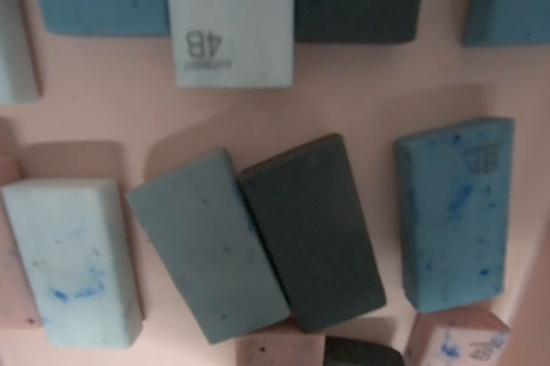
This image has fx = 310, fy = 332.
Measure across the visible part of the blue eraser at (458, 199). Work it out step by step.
True span ≈ 4.7 cm
Opposite edges: (453, 124), (465, 304)
Span in pixels = √((465 − 453)² + (304 − 124)²) = 180 px
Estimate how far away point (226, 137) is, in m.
0.078
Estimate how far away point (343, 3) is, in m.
0.062
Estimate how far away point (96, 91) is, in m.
0.073
